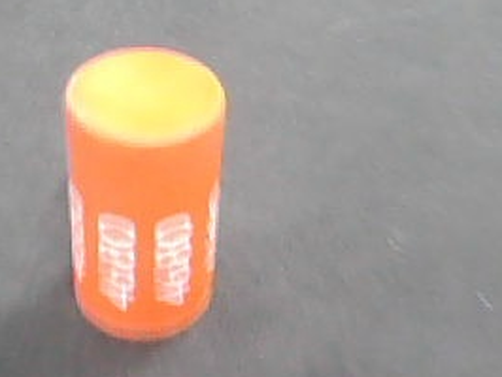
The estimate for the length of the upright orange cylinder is ninety-one millimetres.
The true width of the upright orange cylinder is forty-four millimetres.
